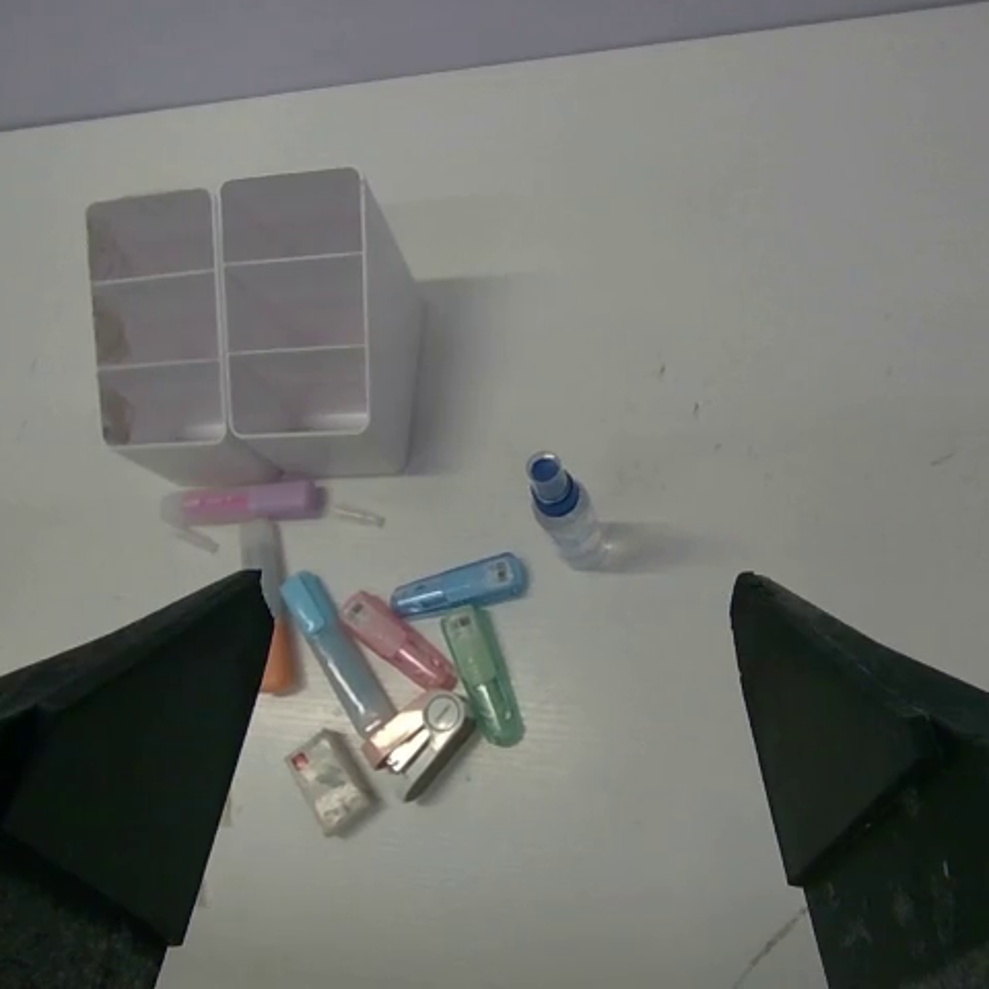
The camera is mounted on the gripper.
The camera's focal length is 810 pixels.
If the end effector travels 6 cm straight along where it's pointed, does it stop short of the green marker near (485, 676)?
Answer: yes
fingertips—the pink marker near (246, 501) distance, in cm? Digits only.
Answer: 44.2
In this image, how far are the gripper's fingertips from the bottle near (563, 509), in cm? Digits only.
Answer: 26.4
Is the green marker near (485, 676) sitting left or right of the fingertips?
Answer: left
